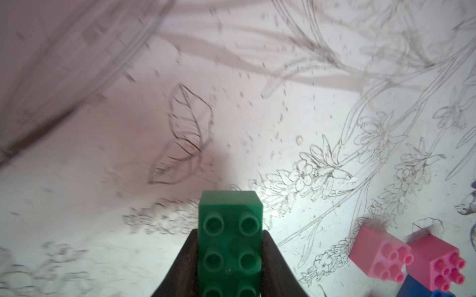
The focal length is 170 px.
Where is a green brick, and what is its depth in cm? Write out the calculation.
Position in the image: (230, 210)
Opposite edges: (198, 243), (262, 244)
Apparent size = sqrt((262 - 198)**2 + (244 - 243)**2) = 64 px
True size ~ 3.1 cm
Distance = focal length * true size / apparent size = 170 * 3.1 / 64 = 8.2 cm
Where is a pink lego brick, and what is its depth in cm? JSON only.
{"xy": [380, 255], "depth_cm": 13.6}
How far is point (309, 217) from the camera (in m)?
0.140
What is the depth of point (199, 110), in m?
0.112
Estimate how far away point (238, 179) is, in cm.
12.4
